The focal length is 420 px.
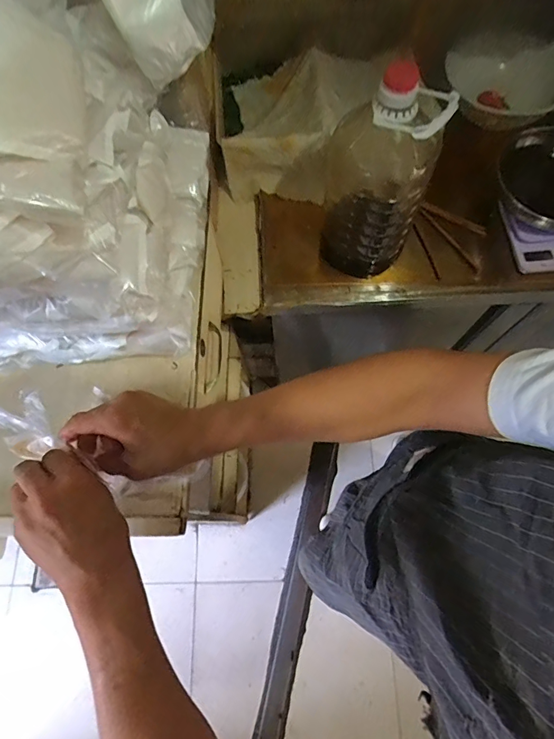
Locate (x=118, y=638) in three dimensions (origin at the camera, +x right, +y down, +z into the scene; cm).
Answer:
(-11.8, 20.0, 31.0)

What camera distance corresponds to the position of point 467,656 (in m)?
0.272

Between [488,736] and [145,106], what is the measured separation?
2.084ft

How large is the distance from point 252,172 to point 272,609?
1.265 meters

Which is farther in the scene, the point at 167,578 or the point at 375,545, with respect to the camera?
the point at 167,578

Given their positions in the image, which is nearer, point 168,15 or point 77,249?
point 77,249

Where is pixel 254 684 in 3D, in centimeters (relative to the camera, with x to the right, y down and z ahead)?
(-7.0, 95.7, 126.4)

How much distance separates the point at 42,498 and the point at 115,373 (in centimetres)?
22.9

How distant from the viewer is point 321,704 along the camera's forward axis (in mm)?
1244

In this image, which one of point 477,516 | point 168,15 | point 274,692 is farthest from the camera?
point 274,692

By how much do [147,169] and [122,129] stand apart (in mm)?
59

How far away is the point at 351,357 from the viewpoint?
1436mm

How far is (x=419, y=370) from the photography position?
0.361 meters

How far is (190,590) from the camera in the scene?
1.356 metres

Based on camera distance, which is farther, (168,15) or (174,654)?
(174,654)

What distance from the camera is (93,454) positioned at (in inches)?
16.48

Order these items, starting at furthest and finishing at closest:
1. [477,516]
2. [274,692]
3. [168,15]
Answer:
[274,692] → [168,15] → [477,516]

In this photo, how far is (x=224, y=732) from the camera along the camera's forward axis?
120.6 centimetres

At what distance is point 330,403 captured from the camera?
37.1 centimetres

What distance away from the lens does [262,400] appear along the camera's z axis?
378 millimetres

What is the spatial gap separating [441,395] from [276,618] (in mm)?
1245

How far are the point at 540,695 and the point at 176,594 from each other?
4.390 ft

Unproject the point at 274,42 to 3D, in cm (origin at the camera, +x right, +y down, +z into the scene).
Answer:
(-0.6, -76.4, 97.2)
